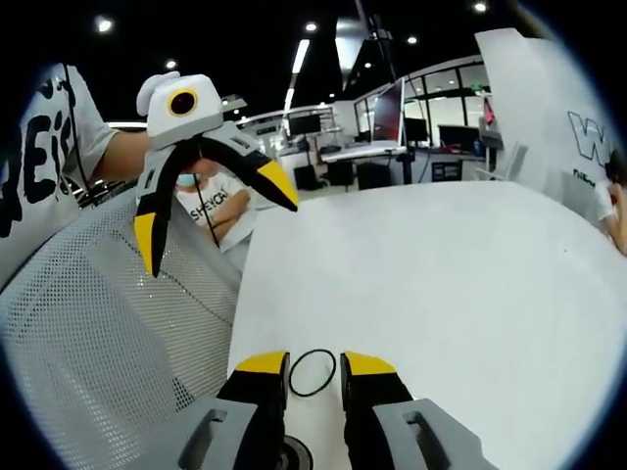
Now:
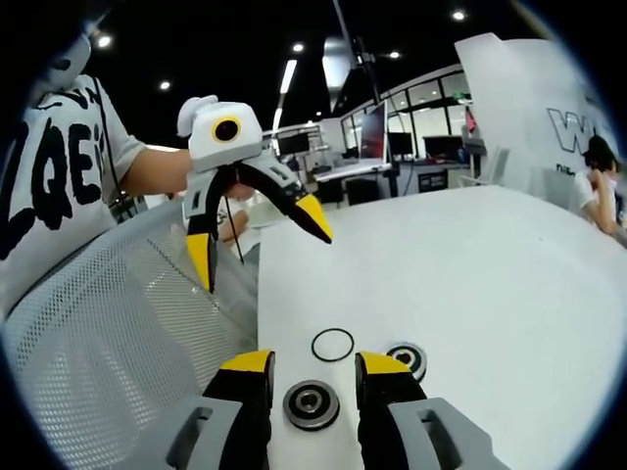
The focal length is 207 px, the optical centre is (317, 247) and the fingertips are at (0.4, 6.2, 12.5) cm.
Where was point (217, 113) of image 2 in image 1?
[174, 86]
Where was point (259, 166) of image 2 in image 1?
[220, 138]
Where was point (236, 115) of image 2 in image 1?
[193, 86]
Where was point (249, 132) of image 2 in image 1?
[207, 104]
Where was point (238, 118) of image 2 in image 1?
[195, 90]
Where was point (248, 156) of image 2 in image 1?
[208, 128]
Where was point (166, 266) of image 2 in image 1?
[136, 260]
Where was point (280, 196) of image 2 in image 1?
[243, 166]
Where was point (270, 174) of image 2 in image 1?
[232, 145]
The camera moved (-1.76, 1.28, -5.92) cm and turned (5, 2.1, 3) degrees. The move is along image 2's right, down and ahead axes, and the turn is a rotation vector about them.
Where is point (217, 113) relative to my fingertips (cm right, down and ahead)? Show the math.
Match in image 1: (174, 86)
Lens distortion: too large to triangulate
Estimated depth ≈ 14.8 cm
Right of the camera ≈ -9.4 cm
Down from the camera ≈ -12.7 cm
Offset = (right, down, depth) − fingertips = (-9.4, -12.7, 14.8) − (0.4, 6.2, 12.5) = (-9.8, -18.9, 2.3) cm
Between the fingers? no
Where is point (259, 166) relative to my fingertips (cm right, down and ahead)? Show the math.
Match in image 1: (220, 138)
Lens distortion: too large to triangulate
Estimated depth ≈ 19.5 cm
Right of the camera ≈ -6.0 cm
Down from the camera ≈ -8.3 cm
Offset = (right, down, depth) − fingertips = (-6.0, -8.3, 19.5) − (0.4, 6.2, 12.5) = (-6.4, -14.5, 7.0) cm
Between the fingers? no
